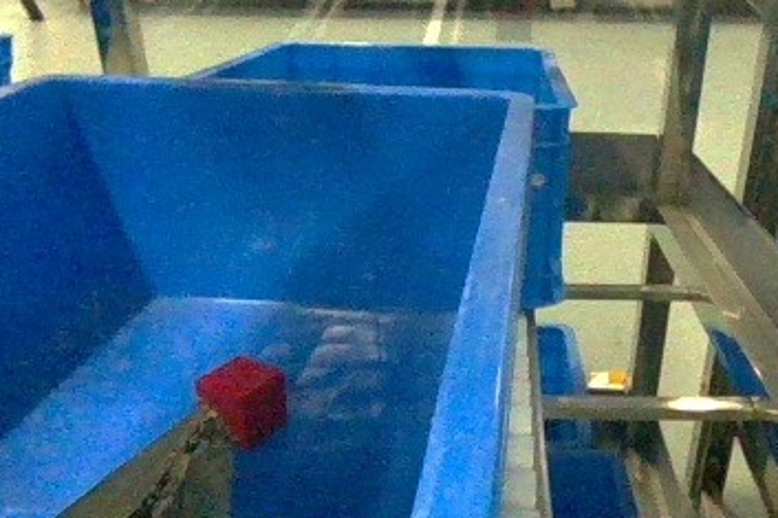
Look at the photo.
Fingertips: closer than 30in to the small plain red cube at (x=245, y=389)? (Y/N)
Y.
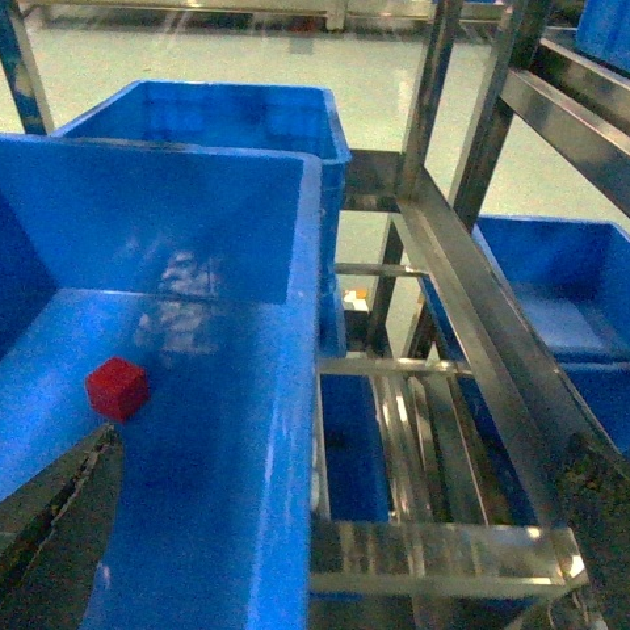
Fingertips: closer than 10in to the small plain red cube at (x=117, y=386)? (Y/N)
N.
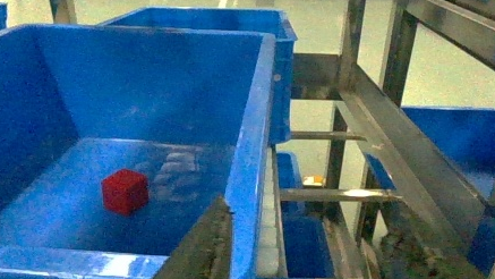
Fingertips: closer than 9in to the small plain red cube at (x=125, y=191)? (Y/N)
N.
